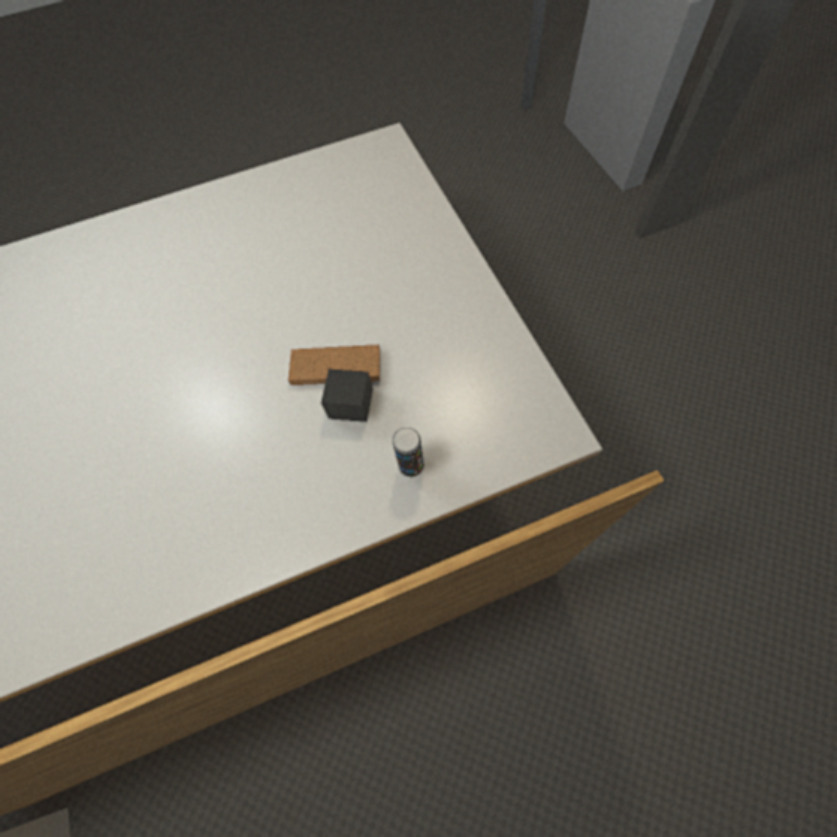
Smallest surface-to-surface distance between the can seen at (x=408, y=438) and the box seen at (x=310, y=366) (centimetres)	18.8
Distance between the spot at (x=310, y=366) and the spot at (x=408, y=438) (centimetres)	34.3
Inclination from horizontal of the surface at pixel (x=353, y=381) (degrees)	0
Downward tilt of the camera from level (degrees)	64
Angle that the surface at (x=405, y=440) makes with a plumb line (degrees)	90
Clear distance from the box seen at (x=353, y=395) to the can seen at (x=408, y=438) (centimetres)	11.2
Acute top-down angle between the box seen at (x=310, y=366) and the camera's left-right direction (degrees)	2
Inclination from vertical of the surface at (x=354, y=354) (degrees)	90
